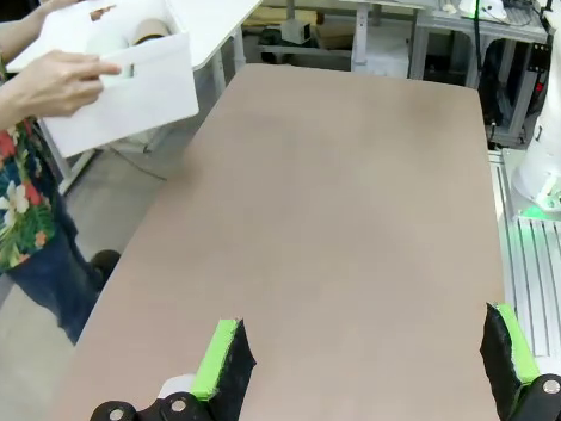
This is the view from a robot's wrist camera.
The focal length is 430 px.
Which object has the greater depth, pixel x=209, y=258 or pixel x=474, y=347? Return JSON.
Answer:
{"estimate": "pixel x=209, y=258"}
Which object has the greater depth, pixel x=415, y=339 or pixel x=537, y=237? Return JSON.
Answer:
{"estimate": "pixel x=537, y=237"}
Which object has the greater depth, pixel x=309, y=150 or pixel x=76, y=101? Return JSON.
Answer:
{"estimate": "pixel x=309, y=150"}
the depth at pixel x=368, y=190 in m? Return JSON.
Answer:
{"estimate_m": 0.75}
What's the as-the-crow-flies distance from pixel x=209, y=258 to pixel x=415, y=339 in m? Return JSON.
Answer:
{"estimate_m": 0.33}
